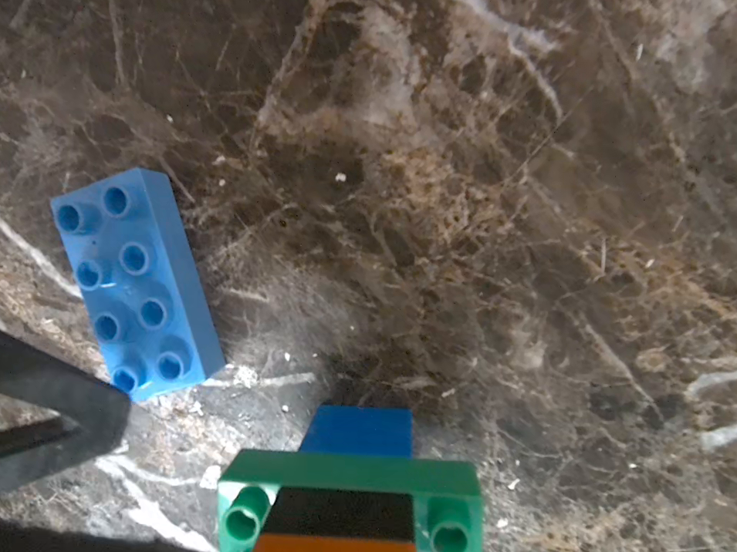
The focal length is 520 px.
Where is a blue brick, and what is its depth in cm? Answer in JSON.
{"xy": [119, 221], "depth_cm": 15.9}
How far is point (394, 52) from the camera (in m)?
0.15
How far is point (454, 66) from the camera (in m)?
0.15
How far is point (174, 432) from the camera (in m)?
0.19
